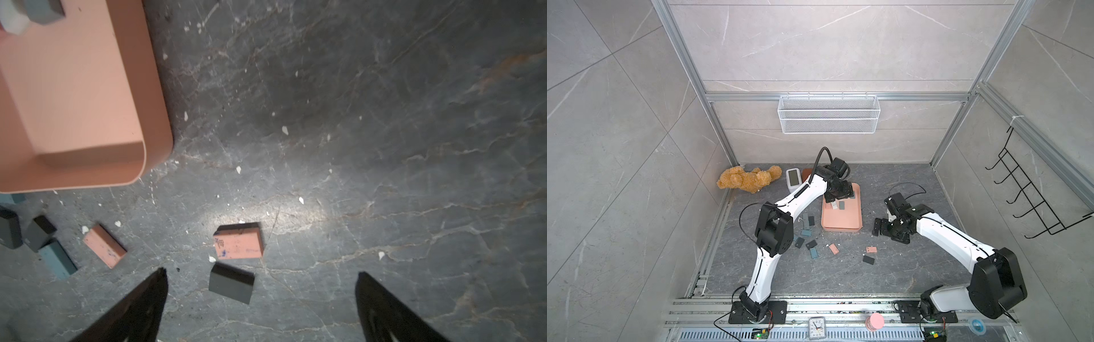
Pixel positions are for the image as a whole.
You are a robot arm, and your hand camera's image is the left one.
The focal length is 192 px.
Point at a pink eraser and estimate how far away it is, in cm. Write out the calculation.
Location: (238, 244)
Endpoints: (214, 243), (263, 239)
Span in pixels = sqrt((263 - 214)^2 + (243 - 239)^2) = 49 px
Real span: about 4.7 cm
Depth = focal length * real span / span in pixels = 192 * 4.7 / 49 = 18.4 cm
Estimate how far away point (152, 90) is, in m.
0.147
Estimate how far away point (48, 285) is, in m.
0.271
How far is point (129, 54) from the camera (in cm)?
12.7
